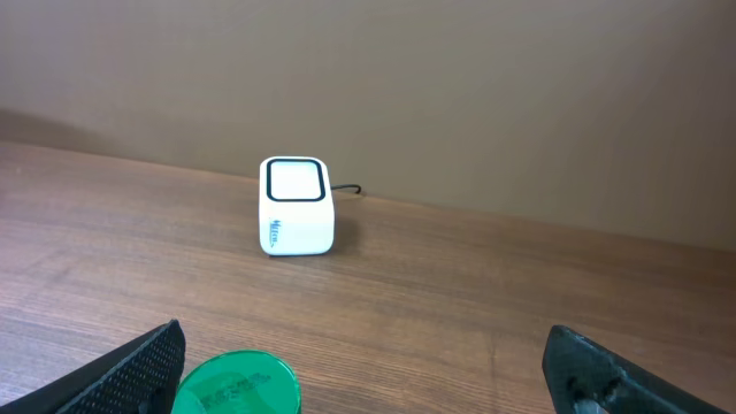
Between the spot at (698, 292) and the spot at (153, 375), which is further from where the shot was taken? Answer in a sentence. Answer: Comparing how far the spot at (153, 375) and the spot at (698, 292) are from the camera, the farther is the spot at (698, 292).
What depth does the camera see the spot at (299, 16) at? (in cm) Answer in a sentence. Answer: From the viewpoint of this photo, the spot at (299, 16) is 54.4 cm away.
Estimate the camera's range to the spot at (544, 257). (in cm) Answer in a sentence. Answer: The distance between the lens and the spot at (544, 257) is 50.9 cm.
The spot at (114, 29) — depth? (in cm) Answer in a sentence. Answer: Relative to the camera, the spot at (114, 29) sits at a depth of 60.3 cm.
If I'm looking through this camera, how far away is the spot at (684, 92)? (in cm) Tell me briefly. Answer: The spot at (684, 92) sits 49.6 cm from the camera.
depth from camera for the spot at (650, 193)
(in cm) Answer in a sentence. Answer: Judging by eye, the spot at (650, 193) is 55.9 cm from the camera.
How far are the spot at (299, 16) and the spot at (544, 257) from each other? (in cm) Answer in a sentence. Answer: The estimated distance from the spot at (544, 257) to the spot at (299, 16) is 48.8 cm.
